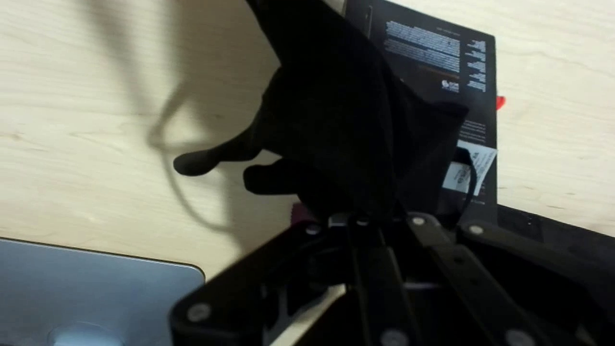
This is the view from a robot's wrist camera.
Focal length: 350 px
### How far back from the lens is pixel x=562, y=121, in meters?
0.326 m

### Work out how far pixel x=571, y=125 is from the camera's viewpoint. I need it in meters.
0.328 m

### what depth is pixel x=38, y=68 at
I need it in meters.
0.287 m

### please estimate depth for pixel x=580, y=84
I need it in meters.
0.309 m

### Can you estimate how far pixel x=155, y=102 is from pixel x=571, y=125, in meters?
0.377 m

### How far is pixel x=155, y=102 from where the picture was taken, in meters?
0.304 m

### What's the range from the camera to pixel x=149, y=193, in meters?
0.346 m

